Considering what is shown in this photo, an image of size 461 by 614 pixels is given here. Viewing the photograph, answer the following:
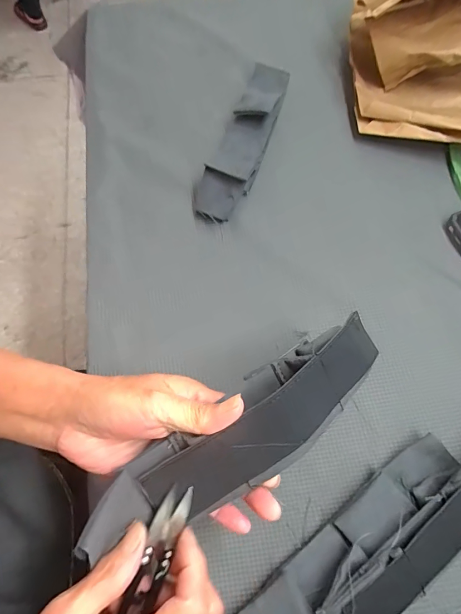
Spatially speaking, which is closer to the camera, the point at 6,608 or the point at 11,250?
the point at 6,608

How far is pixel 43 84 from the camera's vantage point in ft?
6.439

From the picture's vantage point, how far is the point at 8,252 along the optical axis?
1.467m

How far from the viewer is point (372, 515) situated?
27.0 cm

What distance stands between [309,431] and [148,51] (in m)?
0.512

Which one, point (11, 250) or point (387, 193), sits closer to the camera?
point (387, 193)

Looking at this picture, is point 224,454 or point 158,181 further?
point 158,181

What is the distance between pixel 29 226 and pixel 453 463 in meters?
1.584

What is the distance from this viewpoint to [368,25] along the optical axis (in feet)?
1.501

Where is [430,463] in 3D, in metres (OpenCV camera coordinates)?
(0.155, 0.121, 0.293)

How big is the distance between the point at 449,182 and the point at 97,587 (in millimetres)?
468

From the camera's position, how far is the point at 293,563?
0.876ft

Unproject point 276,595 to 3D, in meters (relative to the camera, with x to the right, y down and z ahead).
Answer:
(0.031, 0.194, 0.254)

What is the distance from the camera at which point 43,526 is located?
0.314 m

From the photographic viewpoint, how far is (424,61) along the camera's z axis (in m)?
0.419

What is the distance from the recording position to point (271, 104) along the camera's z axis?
410mm

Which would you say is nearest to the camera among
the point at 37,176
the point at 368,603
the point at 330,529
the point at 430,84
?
the point at 368,603

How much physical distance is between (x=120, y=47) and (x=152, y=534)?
550mm

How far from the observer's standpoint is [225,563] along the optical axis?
0.274 metres

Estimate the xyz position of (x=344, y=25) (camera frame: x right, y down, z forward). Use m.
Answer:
(0.143, -0.354, 0.474)

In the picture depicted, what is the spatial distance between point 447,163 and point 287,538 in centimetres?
40.7

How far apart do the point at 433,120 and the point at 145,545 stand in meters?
0.468

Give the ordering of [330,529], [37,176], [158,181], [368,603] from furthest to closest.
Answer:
1. [37,176]
2. [158,181]
3. [330,529]
4. [368,603]
